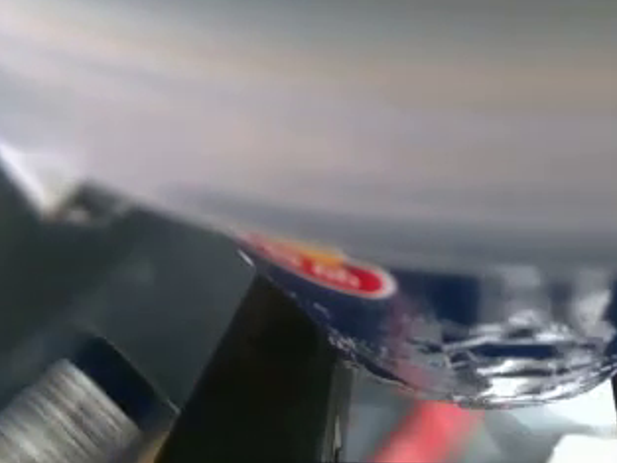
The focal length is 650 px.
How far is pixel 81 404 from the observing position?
0.189m

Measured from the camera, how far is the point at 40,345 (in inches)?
7.95

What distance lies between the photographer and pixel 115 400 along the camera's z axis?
0.634 feet

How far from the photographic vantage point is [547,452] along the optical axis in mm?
284

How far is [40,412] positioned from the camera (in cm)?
18.7
